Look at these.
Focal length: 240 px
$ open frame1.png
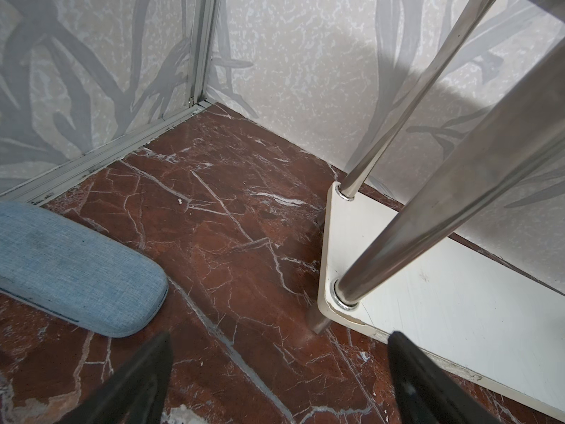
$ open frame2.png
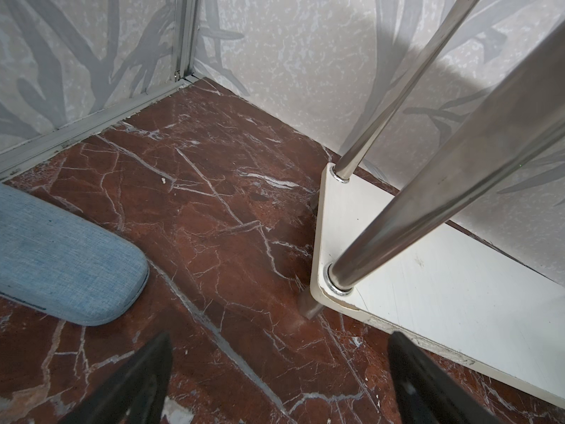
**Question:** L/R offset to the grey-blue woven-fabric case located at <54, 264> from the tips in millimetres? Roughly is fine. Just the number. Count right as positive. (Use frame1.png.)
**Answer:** -170

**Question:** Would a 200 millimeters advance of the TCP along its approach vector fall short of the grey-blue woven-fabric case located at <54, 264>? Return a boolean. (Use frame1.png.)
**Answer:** false

